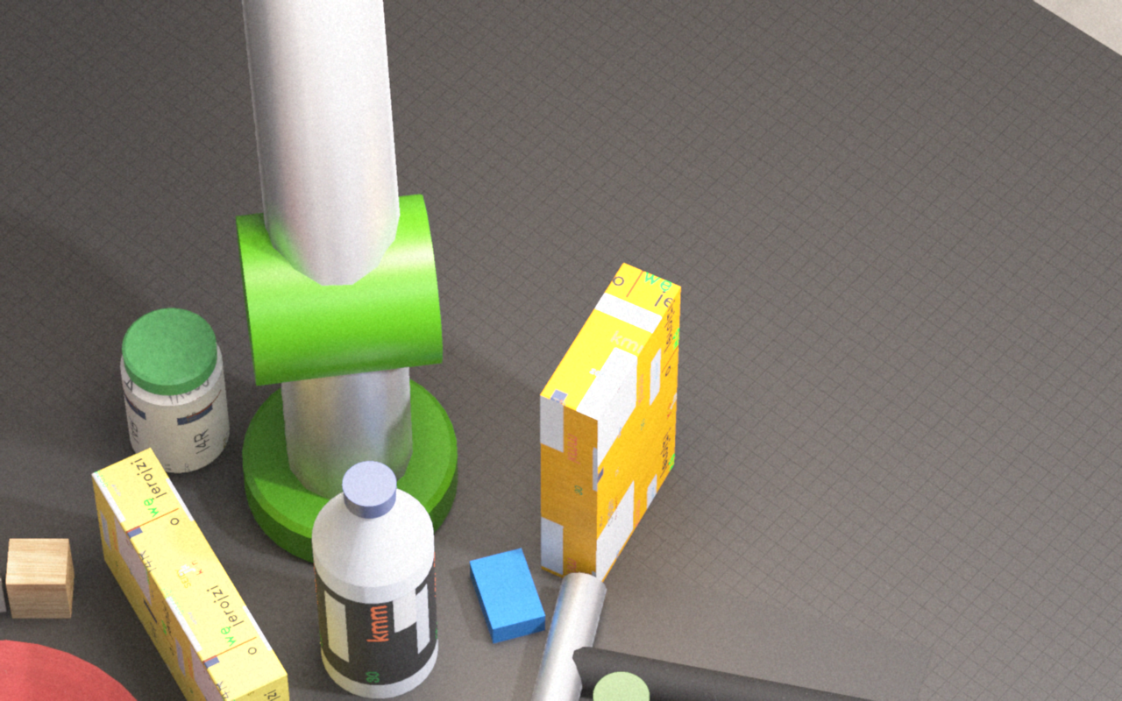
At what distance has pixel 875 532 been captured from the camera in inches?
108.32

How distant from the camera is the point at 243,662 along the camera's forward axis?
2588 millimetres

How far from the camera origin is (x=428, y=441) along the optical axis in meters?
2.746

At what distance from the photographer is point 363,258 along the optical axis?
255.4 centimetres

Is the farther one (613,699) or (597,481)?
(597,481)

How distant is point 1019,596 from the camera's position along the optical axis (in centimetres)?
272.5

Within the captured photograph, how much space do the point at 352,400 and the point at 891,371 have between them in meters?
0.372

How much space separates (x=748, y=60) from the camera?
2.958 metres

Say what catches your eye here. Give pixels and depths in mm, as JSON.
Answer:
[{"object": "block", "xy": [507, 596], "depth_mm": 2705}]

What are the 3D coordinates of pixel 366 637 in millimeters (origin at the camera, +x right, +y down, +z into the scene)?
(-111, 164, 2628)

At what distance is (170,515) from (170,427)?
0.097m

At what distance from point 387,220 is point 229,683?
0.276m

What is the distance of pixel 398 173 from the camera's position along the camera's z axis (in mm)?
2905

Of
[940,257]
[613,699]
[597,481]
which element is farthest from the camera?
[940,257]

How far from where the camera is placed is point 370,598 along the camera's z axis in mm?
2594

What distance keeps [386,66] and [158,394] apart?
30.1cm

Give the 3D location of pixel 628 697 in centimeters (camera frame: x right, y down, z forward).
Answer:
(3.6, 18.6, 246.0)

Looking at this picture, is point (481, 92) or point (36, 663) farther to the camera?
point (481, 92)
